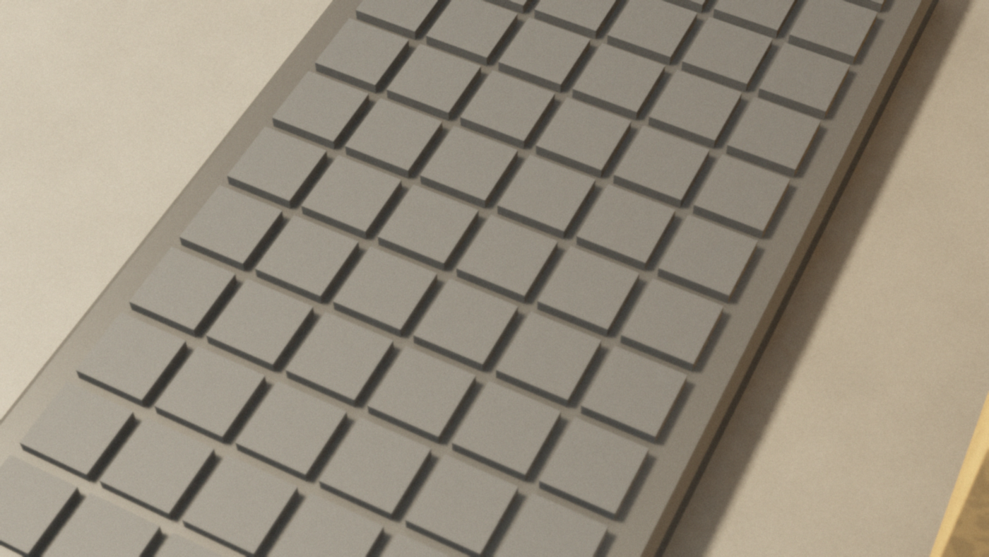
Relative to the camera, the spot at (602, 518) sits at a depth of 12.8 in.
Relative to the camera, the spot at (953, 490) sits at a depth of 13.5 in.
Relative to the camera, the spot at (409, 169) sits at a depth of 14.7 in.
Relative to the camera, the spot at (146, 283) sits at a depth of 14.0 in.
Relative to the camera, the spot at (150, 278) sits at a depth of 14.0 in.
